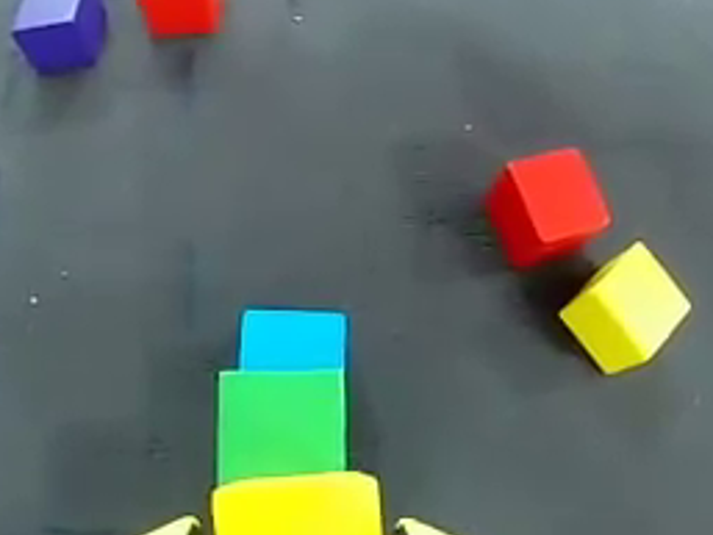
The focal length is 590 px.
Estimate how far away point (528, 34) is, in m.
0.234
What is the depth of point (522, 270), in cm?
20.7
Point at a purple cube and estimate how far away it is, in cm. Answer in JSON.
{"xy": [62, 18], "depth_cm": 20.3}
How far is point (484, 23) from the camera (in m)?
0.235
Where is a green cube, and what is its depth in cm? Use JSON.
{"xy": [284, 419], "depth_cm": 13.9}
